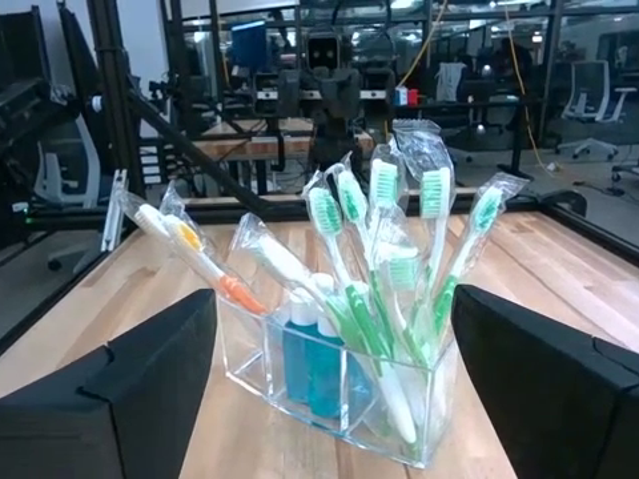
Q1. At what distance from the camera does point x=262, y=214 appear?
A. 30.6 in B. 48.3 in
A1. A

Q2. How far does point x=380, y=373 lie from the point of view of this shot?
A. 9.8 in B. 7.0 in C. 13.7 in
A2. A

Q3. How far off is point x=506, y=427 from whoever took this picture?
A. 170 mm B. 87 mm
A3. B

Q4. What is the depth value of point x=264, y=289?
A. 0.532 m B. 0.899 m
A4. A

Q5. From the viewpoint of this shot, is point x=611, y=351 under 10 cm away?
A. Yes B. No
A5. A

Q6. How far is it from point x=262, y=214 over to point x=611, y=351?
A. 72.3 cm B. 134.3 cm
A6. A

